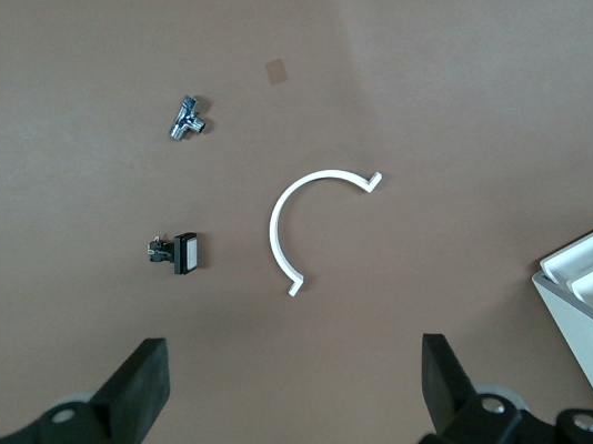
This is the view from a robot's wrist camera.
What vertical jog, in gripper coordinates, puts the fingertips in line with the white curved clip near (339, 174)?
0.037 m up
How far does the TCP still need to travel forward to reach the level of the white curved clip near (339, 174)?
0.404 m
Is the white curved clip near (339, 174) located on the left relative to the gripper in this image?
no
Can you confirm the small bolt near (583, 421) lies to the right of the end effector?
yes
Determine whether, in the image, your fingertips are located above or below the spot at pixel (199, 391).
above
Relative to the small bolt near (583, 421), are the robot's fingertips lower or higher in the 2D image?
higher
